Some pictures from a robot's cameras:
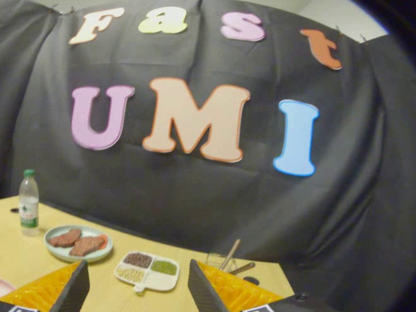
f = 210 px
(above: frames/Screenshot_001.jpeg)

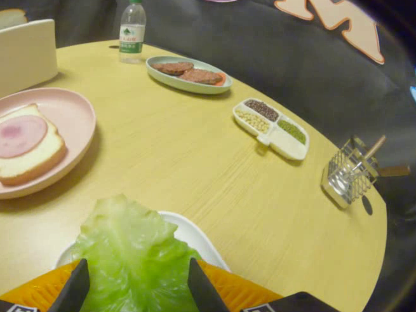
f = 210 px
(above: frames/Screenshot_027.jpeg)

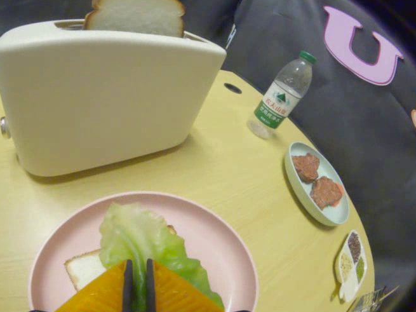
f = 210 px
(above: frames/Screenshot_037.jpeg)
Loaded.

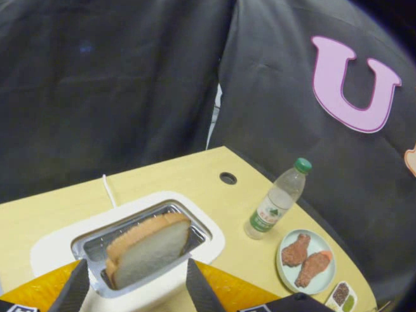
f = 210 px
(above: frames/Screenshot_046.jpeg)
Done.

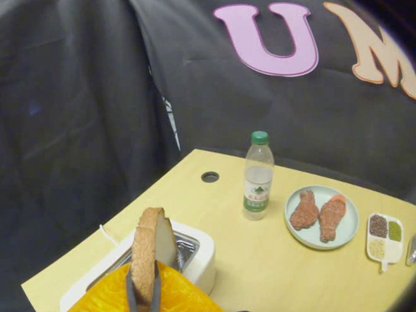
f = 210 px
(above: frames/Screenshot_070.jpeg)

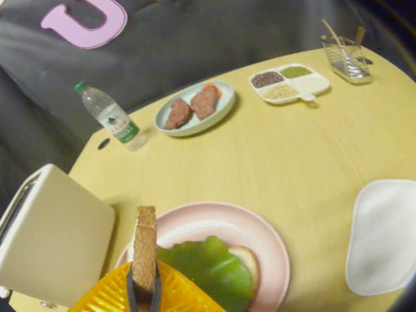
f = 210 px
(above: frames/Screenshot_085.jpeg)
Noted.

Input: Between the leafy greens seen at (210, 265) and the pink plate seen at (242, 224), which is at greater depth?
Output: The more distant is the pink plate.
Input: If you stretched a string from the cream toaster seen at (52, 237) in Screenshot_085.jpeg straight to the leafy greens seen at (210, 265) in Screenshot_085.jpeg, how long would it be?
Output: Somewhere around 209 millimeters.
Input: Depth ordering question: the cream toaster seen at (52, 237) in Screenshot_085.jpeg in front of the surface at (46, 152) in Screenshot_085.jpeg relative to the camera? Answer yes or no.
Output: Yes
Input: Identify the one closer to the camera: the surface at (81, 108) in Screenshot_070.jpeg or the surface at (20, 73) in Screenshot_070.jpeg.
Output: The surface at (20, 73) in Screenshot_070.jpeg.
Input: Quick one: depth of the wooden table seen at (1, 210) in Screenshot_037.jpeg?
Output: 132 millimeters, roughly.
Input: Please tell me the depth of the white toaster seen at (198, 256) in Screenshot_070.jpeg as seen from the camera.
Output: Roughly 219 millimeters from the viewpoint.
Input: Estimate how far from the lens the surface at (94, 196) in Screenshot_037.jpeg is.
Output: Maybe 202 millimeters.
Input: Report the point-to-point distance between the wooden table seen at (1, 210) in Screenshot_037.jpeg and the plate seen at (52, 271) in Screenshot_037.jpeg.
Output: Close to 106 millimeters.
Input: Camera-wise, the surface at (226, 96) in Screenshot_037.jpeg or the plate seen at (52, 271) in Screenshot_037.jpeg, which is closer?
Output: The plate seen at (52, 271) in Screenshot_037.jpeg is nearer the lens.
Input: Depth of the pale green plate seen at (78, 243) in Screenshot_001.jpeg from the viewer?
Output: It's 457 millimeters away.
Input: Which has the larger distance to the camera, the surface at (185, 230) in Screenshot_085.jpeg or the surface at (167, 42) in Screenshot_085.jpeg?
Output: The surface at (167, 42) in Screenshot_085.jpeg sits farther back.
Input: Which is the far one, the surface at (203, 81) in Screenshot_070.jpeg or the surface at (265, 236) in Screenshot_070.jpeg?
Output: The farther one is the surface at (203, 81) in Screenshot_070.jpeg.
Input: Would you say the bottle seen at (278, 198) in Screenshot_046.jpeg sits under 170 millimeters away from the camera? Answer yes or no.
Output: No
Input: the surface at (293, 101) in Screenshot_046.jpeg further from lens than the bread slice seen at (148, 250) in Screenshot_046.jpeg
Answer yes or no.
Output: Yes
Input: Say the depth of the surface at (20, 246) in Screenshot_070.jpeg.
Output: It's roughly 428 millimeters from the lens.
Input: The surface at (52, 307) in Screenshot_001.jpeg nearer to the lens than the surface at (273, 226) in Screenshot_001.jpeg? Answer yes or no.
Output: Yes
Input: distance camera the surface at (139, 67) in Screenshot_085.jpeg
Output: Looks like 646 millimeters.
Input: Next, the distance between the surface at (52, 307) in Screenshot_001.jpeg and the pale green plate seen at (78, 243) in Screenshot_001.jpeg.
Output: It's about 545 millimeters.
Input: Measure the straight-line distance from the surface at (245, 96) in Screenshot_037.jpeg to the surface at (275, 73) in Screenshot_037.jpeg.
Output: About 225 millimeters apart.
